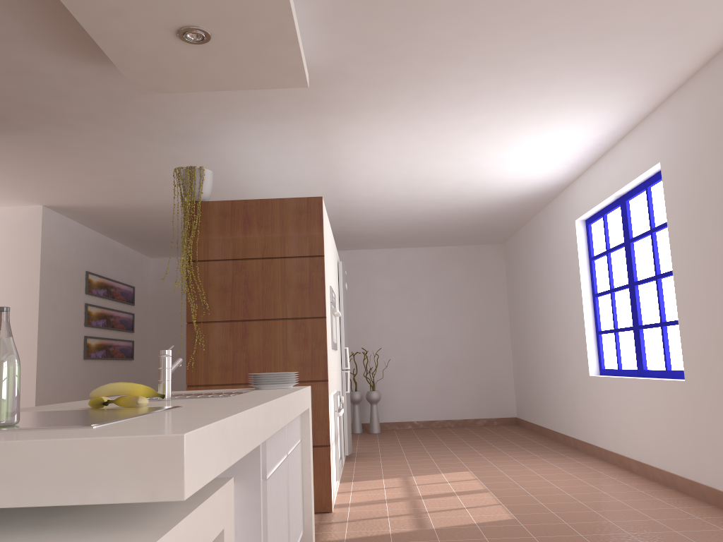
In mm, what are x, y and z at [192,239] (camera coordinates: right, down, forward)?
(-1091, -203, 4038)

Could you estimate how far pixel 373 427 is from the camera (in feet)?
26.6

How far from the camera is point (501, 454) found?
5.88m

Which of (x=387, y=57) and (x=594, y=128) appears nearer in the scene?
(x=387, y=57)

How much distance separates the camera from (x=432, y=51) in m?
3.28

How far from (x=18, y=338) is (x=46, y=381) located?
0.48 m

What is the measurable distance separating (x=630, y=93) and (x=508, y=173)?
164 centimetres

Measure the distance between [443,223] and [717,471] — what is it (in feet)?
14.0

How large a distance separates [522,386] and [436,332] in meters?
1.34

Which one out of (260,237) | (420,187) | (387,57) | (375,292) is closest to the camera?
(387,57)

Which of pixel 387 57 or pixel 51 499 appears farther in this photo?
pixel 387 57

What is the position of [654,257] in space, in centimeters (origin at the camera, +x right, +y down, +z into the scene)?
(210, -9, 450)

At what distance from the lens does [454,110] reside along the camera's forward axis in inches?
160

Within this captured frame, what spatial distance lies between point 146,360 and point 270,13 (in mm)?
6838

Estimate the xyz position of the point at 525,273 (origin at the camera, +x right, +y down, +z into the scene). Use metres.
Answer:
(2.02, 0.03, 7.72)

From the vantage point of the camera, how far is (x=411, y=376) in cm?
860

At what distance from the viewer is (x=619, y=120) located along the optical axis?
4.35 metres

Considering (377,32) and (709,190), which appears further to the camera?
(709,190)

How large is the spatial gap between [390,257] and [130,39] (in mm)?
6292

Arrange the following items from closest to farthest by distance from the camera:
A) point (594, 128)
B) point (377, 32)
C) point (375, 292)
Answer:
point (377, 32) < point (594, 128) < point (375, 292)

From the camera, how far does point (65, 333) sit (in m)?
6.26

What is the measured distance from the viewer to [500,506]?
383 centimetres

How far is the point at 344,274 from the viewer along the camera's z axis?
6.19 meters
